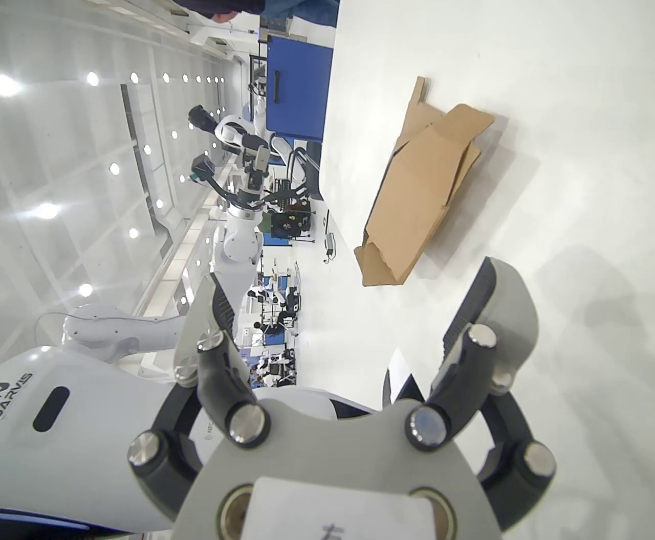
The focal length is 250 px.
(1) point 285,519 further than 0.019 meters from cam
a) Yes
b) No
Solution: a
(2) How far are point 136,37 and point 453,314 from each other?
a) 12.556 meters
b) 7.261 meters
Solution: b
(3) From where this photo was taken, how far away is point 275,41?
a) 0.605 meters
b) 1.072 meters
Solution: b
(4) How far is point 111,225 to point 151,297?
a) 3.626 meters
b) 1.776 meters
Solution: b
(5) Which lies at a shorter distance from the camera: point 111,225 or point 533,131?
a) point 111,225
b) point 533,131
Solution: b
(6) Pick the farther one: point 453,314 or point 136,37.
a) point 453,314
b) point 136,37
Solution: b
